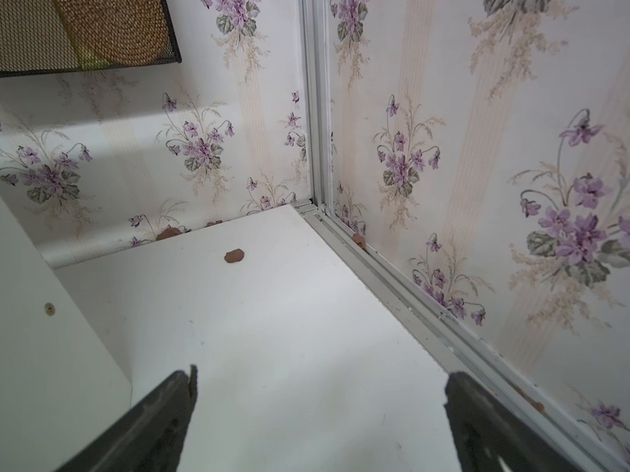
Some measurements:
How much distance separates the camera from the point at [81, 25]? 28.5 cm.
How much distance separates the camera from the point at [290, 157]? 55.0 cm.
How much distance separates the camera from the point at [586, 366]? 23.9 cm.
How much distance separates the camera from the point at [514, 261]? 27.6 cm.
